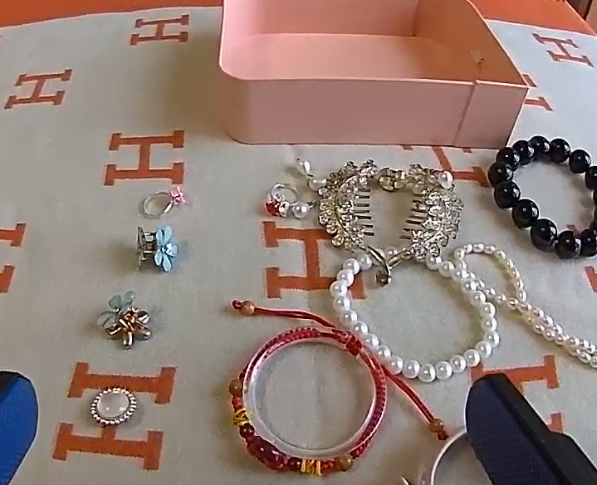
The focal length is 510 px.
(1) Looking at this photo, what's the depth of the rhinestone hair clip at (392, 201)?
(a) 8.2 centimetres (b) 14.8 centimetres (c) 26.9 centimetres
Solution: (c)
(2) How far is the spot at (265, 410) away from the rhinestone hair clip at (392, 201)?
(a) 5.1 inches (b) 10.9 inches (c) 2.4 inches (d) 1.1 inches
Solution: (a)
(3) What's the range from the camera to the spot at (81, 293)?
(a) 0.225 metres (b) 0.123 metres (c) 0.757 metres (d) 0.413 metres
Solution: (a)
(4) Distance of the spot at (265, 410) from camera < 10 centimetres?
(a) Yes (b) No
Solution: (b)
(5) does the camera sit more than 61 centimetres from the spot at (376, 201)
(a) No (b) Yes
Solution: (a)
